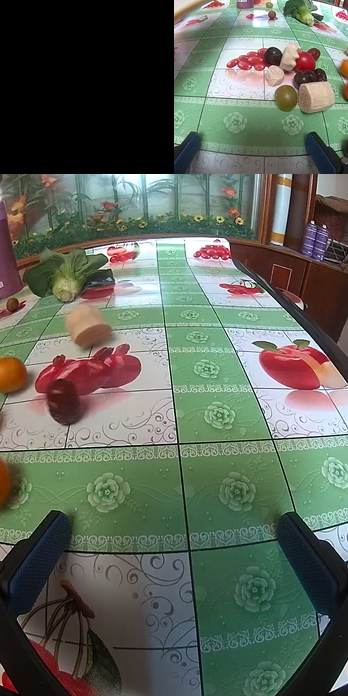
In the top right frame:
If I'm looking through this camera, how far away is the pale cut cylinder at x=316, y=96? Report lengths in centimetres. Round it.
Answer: 11 centimetres
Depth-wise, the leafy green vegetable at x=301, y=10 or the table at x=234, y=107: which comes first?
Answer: The table
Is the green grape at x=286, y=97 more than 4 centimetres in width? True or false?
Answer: False
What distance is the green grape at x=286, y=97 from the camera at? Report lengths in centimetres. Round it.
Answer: 12 centimetres
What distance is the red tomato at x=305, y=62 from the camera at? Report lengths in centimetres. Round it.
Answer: 14 centimetres
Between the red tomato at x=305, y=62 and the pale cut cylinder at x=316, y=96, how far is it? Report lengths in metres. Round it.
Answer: 0.06 metres
